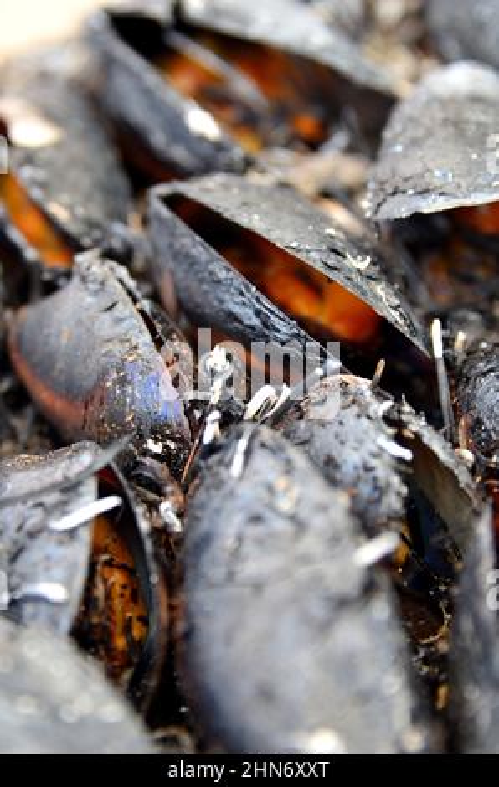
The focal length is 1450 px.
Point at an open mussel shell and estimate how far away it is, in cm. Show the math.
Pixel: (287, 612)
Endpoints: (230, 434), (337, 752)
Size in pixels = √((337 - 230)² + (752 - 434)²) = 336 px
Real size ≈ 4.3 cm
Depth = focal length · real size / size in pixels = 1450 · 4.3 / 336 = 18.6 cm
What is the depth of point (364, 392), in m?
0.22
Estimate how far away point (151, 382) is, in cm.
23.0
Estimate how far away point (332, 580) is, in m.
0.18
